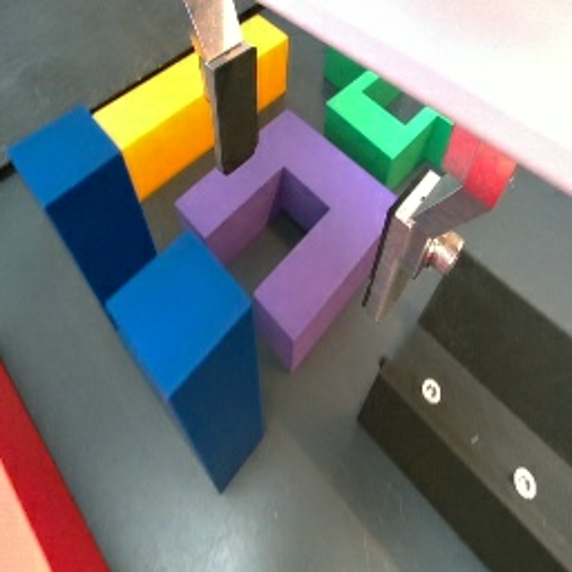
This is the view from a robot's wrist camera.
point 34,389 camera range: 191 mm
point 568,242 vs point 309,59 closest: point 568,242
sensor-to-point 304,526 distance: 165 mm
